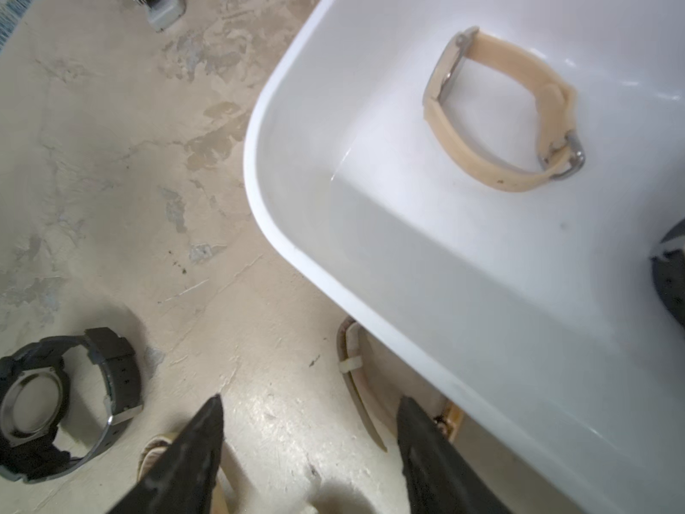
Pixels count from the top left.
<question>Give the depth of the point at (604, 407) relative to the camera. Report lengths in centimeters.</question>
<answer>13.1 cm.</answer>
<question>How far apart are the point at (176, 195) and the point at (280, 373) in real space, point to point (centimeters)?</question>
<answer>13.6 cm.</answer>
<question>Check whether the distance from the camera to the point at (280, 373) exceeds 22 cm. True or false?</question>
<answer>False.</answer>
